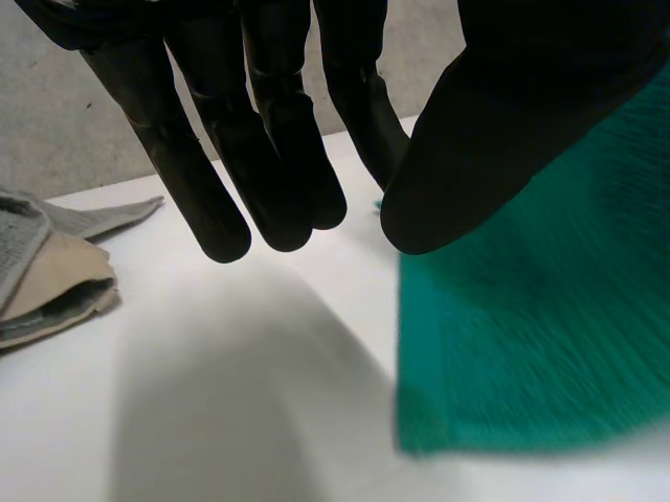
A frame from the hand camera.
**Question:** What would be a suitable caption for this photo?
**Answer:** A black robotic hand hovers over a white surface with fabric items on either side.

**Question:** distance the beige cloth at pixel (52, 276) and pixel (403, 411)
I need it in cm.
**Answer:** 19.9 centimeters

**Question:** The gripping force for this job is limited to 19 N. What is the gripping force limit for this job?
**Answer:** The gripping force limit is 19 N.

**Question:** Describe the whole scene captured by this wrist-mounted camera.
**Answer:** A black robotic hand reaches down from the top of the view over a smooth white surface. A green cloth-like item lies on the right, and a folded grey and beige piece of fabric sits at the left edge. A plain grey surface is visible behind the white one.

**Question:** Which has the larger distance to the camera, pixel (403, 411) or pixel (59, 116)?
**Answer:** Pixel (59, 116)

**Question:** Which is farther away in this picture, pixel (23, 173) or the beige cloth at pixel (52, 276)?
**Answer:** Pixel (23, 173)

